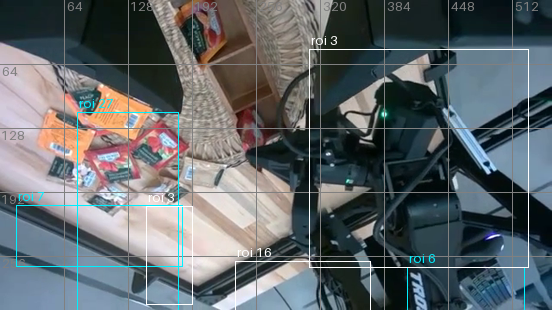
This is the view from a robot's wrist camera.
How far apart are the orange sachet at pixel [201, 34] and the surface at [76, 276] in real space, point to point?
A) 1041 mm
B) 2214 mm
B)
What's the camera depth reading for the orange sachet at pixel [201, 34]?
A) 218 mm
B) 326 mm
B)
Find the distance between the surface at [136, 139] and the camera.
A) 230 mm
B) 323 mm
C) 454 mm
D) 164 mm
C)
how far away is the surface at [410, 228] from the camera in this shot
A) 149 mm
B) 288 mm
B)
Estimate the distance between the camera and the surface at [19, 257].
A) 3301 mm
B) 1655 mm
B)
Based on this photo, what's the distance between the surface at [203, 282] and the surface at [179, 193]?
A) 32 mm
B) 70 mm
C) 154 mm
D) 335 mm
D)
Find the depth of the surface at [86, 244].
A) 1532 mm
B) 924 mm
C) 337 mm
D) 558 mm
D)
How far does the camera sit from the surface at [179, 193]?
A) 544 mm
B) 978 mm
A)
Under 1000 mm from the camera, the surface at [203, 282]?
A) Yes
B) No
A)
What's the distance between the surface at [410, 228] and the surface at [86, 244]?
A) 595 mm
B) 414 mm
A)
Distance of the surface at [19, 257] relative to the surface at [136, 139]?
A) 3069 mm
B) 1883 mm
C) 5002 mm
B)
